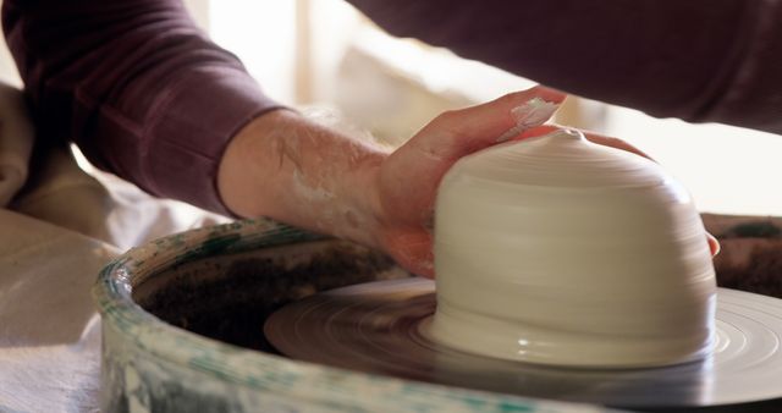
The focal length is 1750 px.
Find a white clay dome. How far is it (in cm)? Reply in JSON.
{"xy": [570, 258], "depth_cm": 95.7}
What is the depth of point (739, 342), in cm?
103.0
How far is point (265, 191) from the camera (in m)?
1.221
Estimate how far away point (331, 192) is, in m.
1.173
